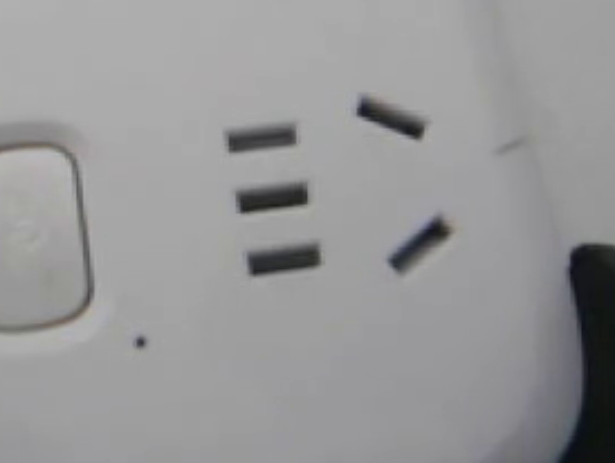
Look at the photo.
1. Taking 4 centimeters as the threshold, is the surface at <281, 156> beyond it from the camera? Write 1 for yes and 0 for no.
1
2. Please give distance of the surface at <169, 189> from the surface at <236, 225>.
0.7 centimeters.
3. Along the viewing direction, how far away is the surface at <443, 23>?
11.0 centimeters.
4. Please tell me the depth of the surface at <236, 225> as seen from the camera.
10.1 centimeters.
